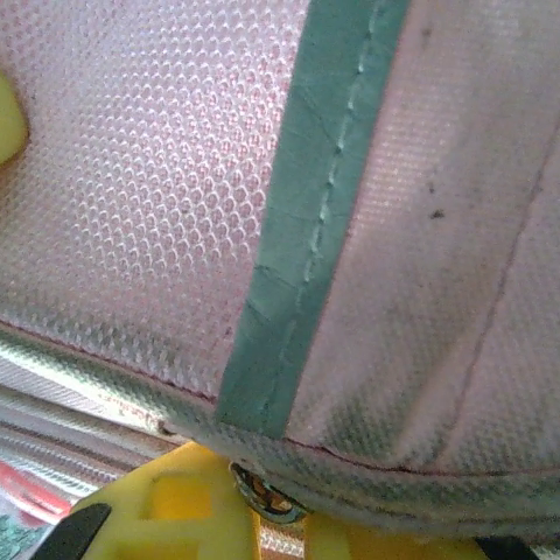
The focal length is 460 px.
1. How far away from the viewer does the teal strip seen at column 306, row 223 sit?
6.8 centimeters
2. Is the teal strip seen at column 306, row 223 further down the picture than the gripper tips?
no
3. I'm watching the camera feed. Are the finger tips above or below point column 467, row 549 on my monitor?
above
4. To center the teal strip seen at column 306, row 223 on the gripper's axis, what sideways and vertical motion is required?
0.4 centimeters right / 5.1 centimeters up
